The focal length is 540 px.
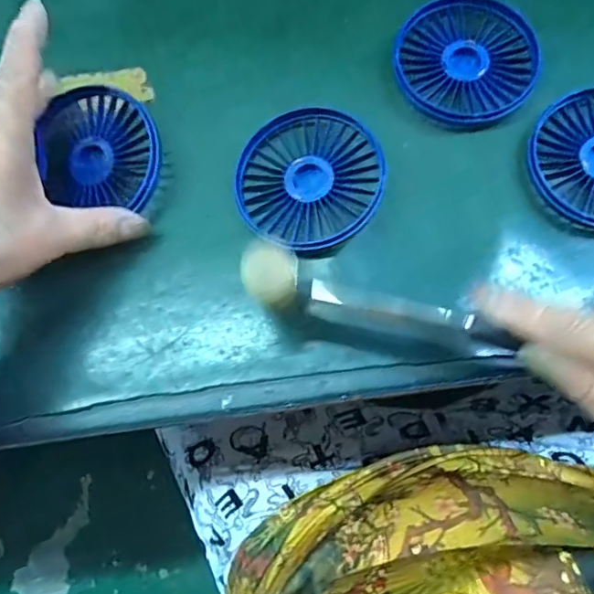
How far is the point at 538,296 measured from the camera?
0.992 ft

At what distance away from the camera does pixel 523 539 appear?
0.965 feet

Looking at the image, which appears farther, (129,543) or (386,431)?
(129,543)

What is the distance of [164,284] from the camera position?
0.32 metres

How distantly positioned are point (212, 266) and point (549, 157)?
8.35 inches

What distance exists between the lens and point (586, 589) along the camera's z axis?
22.8 cm

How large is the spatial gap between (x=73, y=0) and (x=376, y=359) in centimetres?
31.3

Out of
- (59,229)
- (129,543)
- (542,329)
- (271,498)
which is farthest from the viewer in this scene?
(129,543)

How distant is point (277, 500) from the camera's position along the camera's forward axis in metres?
0.45

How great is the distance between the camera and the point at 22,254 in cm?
26.3

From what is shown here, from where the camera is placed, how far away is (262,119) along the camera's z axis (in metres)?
0.34

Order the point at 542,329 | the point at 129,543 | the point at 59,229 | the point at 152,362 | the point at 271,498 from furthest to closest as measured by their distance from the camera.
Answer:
the point at 129,543 → the point at 271,498 → the point at 152,362 → the point at 59,229 → the point at 542,329

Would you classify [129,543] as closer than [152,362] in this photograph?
No

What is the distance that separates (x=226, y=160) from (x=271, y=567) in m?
0.31

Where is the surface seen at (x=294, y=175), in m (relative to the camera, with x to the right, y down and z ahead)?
(-0.001, -0.072, 0.319)

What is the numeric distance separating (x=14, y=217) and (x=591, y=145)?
1.045 ft

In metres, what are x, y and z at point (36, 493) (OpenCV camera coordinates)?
(-0.466, 0.353, 0.967)

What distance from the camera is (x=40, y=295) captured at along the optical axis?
0.34 metres

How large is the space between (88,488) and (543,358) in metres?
0.94

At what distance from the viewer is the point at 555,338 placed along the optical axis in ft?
0.76

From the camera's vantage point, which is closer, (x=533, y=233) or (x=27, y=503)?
(x=533, y=233)

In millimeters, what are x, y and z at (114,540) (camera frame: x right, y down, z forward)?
(-325, 436, 959)
